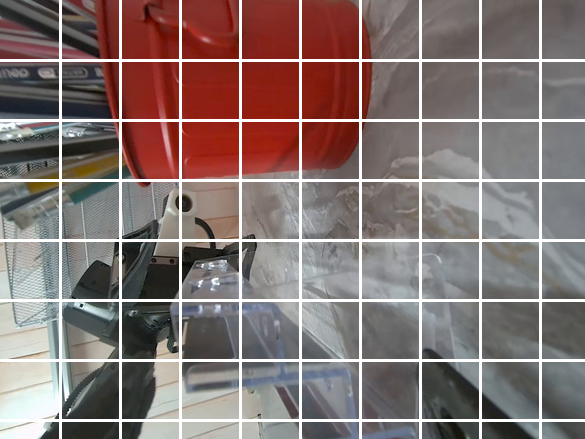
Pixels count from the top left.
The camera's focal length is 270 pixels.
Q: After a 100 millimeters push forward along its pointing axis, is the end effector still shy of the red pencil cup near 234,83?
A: no
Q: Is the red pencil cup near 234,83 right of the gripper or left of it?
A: left
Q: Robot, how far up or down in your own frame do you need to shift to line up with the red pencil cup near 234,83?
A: up: 81 millimeters
